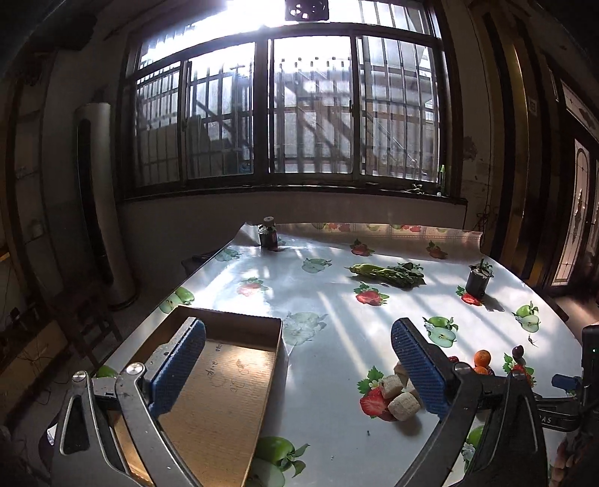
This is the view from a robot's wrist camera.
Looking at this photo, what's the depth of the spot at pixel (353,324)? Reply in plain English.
In camera coordinates, the spot at pixel (353,324) has a depth of 40.0 cm.
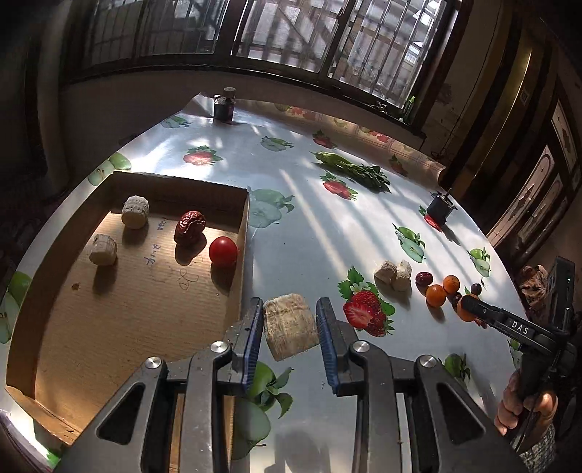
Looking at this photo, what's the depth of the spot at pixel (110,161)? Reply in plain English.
In camera coordinates, the spot at pixel (110,161) has a depth of 25.7 cm.
